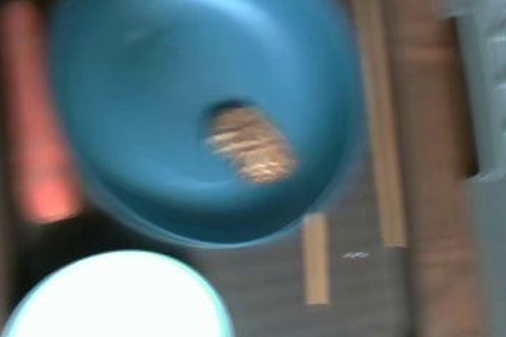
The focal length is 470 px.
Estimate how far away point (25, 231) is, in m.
0.282
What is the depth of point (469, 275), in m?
0.423
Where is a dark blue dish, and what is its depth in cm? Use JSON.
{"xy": [193, 32], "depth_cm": 32.9}
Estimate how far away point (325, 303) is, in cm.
35.9
